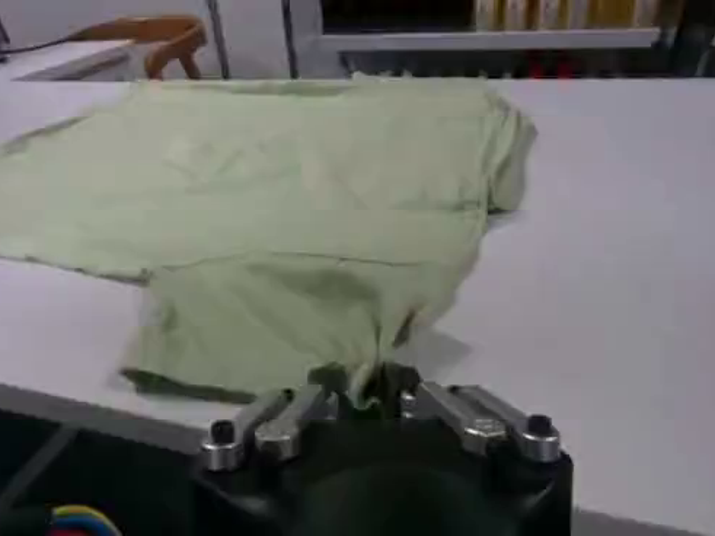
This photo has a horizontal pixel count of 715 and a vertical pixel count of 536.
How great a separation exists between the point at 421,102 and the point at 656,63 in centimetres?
93.0

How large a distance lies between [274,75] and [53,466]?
1.67 meters

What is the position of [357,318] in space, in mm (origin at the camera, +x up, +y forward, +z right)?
(-28, 264, 0)

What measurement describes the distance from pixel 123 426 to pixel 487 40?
128.5 cm

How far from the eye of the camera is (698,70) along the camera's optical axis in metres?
1.09

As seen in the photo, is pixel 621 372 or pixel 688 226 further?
pixel 688 226

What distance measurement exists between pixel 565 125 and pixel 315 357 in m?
0.39

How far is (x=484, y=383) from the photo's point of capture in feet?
0.75

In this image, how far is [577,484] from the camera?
0.605ft

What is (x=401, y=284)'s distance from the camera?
0.941ft

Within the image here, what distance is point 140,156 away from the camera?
0.51m

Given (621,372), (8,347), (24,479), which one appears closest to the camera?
(621,372)

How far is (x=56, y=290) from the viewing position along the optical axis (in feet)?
1.04

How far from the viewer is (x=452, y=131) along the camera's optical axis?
0.50m

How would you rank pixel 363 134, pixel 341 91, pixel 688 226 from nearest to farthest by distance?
pixel 688 226 < pixel 363 134 < pixel 341 91

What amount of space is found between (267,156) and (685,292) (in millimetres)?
365

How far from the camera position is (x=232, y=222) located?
14.74 inches

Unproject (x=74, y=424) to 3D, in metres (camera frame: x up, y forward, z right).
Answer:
(-0.081, 0.246, -0.147)

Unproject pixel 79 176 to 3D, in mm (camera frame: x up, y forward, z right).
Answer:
(90, 473, -275)

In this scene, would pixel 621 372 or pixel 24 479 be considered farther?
pixel 24 479

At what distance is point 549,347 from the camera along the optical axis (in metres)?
0.24

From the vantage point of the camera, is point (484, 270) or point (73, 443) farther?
point (73, 443)

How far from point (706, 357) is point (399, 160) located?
0.29 m
